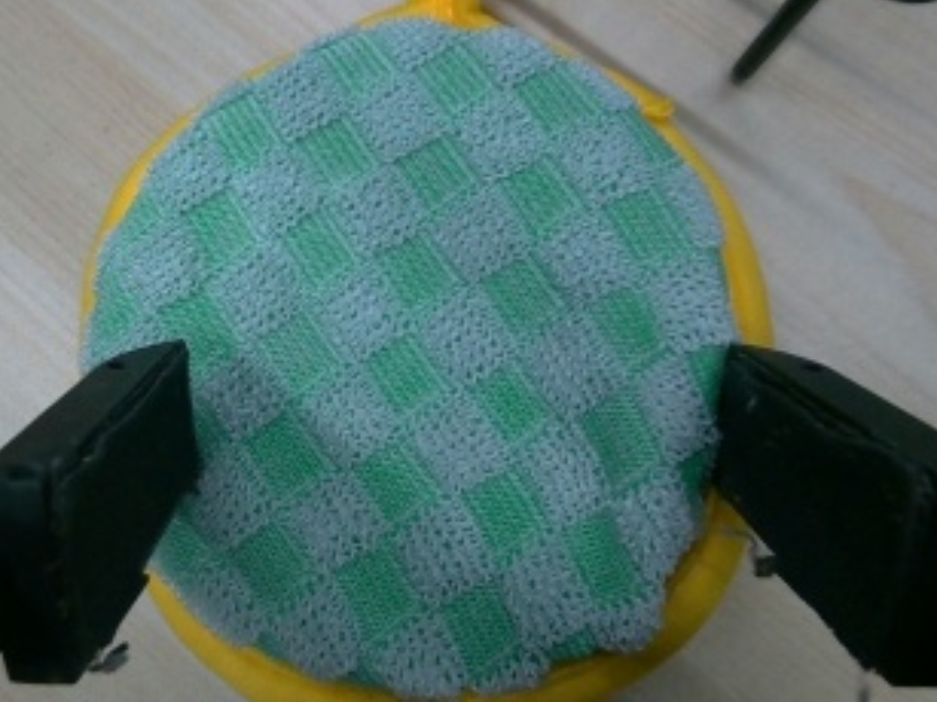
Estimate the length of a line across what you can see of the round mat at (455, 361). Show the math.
Real span ~ 9.6 cm
Endpoints: (93, 299), (712, 406)
Apparent span = sqrt((712 - 93)**2 + (406 - 299)**2) = 628 px
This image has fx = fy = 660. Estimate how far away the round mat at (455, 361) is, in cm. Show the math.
Depth = focal length * real span / apparent span = 660 * 9.6 / 628 = 10.1 cm
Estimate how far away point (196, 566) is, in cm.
9.8
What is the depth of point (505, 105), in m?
0.105
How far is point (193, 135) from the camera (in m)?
0.107
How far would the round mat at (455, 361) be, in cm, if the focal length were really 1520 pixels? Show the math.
Depth = focal length * real span / apparent span = 1520 * 9.6 / 628 = 23.2 cm
